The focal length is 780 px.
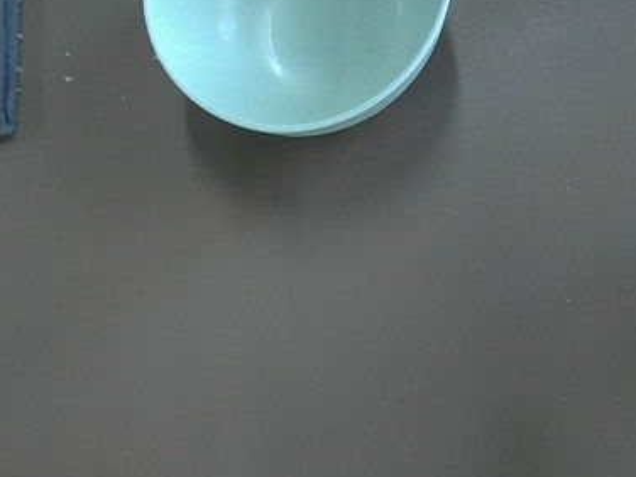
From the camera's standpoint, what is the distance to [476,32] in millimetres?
371

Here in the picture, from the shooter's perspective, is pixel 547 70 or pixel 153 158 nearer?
pixel 547 70

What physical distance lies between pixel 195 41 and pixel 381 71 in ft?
0.280

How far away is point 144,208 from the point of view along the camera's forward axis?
0.402 meters

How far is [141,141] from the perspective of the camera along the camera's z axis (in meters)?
0.408

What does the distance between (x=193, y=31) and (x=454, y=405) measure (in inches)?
8.16

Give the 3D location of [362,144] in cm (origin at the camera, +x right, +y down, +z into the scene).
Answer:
(2.2, -4.5, 37.8)

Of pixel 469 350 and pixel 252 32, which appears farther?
pixel 252 32

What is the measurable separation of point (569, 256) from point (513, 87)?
8.3 cm

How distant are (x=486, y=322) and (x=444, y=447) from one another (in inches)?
2.37

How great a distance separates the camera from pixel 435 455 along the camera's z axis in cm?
34.9

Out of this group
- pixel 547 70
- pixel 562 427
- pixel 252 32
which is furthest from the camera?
pixel 252 32

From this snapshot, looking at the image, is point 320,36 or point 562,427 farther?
point 320,36

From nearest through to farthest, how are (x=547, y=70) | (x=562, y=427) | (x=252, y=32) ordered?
(x=562, y=427) → (x=547, y=70) → (x=252, y=32)

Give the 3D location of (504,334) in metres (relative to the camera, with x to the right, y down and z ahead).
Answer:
(0.085, 0.043, 0.349)

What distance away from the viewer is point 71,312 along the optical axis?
40.5 cm

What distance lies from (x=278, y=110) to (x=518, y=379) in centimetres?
16.3

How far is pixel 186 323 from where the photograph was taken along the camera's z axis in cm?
38.8

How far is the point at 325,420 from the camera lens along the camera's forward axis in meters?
0.364

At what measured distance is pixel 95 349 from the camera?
39.9 cm

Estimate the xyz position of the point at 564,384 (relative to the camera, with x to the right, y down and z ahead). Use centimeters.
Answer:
(11.0, 6.5, 33.9)

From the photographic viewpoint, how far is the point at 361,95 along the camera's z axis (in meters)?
0.363

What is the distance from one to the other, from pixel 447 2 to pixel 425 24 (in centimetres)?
2.5
